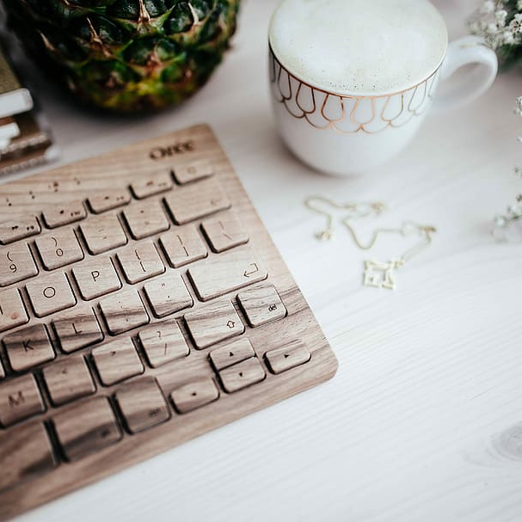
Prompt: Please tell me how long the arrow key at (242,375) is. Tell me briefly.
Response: About 14 millimeters, I think.

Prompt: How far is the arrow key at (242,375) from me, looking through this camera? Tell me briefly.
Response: About 263 millimeters.

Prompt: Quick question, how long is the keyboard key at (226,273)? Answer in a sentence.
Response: My estimate is 25 millimeters.

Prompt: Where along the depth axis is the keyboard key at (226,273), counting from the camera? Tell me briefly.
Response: Depth: 280 millimeters.

